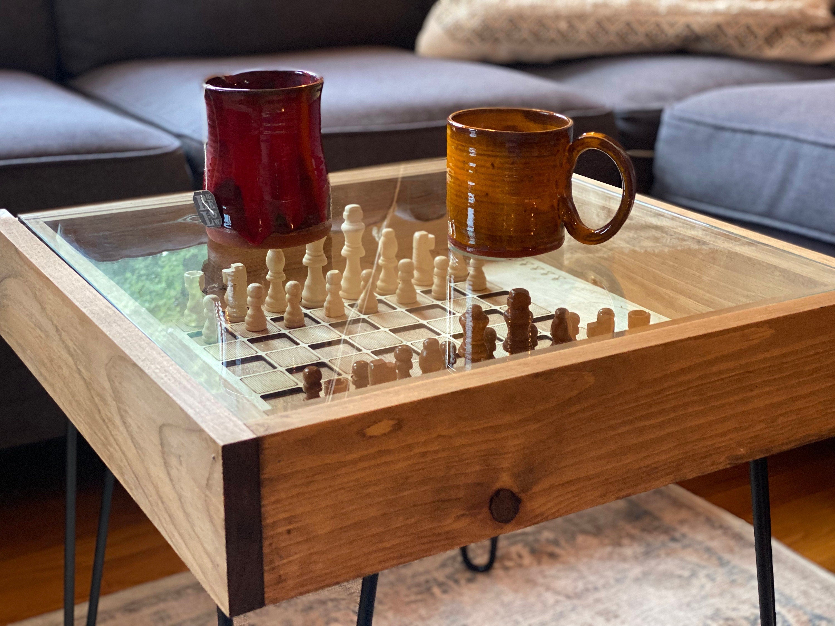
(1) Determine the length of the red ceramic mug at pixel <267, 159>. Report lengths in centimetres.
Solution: Somewhere around 12.5 centimetres.
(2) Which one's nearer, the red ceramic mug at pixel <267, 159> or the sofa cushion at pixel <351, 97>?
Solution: That would be the red ceramic mug.
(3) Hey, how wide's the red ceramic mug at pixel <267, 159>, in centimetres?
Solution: About 8.3 centimetres.
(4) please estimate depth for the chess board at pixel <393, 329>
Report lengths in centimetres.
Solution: It's roughly 90.1 centimetres from the lens.
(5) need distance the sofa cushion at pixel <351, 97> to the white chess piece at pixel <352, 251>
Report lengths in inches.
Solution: Looks like 26.1 inches.
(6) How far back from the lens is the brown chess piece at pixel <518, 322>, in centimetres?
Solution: Close to 89.3 centimetres.
